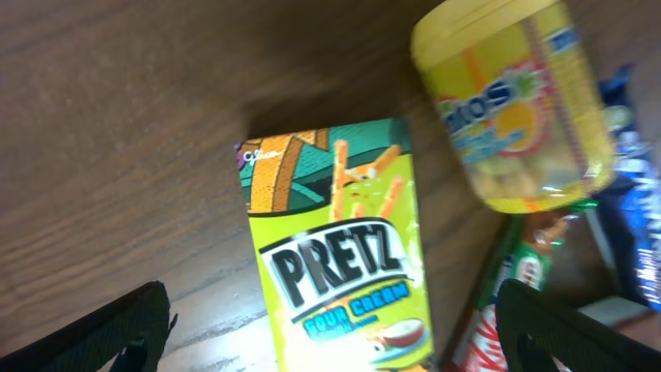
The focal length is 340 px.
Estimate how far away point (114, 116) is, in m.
0.169
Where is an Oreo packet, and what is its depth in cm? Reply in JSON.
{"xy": [630, 202], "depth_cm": 16.8}
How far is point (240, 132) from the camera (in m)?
0.173
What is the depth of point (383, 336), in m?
0.161
